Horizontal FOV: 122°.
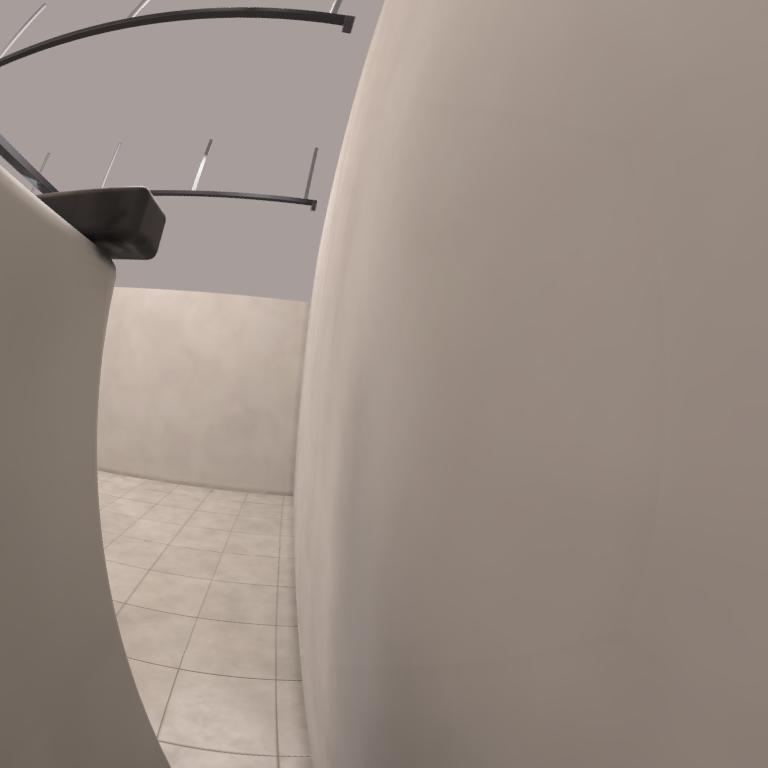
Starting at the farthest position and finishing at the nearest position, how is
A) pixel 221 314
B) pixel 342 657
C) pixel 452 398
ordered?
1. pixel 221 314
2. pixel 342 657
3. pixel 452 398

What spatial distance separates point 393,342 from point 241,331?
2837 mm

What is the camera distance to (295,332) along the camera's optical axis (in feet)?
9.284

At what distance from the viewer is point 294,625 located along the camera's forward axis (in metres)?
1.091

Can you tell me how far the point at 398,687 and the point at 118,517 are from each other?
2321 mm

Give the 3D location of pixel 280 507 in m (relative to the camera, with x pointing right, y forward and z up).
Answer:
(-0.761, 2.467, -0.908)

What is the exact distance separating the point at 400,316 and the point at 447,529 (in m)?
0.094

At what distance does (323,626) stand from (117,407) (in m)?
3.022

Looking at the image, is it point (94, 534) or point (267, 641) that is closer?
point (94, 534)

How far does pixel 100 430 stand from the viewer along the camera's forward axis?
2389 millimetres

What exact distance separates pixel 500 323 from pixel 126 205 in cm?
22.8

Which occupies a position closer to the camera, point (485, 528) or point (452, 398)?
point (485, 528)

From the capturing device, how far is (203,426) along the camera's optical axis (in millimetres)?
2631

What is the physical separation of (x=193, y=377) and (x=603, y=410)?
3.013m

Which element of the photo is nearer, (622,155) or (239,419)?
(622,155)

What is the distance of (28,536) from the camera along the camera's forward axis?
0.343 ft

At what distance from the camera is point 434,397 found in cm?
10.8

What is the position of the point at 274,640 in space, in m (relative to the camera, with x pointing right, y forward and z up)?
(-0.376, 0.977, -0.881)

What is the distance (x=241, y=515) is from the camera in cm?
216.7

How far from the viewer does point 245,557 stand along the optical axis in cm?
158.2

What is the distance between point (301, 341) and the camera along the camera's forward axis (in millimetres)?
2841

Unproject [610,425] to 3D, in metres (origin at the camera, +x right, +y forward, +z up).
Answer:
(0.031, 0.043, -0.006)

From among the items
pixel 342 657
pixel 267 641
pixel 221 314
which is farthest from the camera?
pixel 221 314
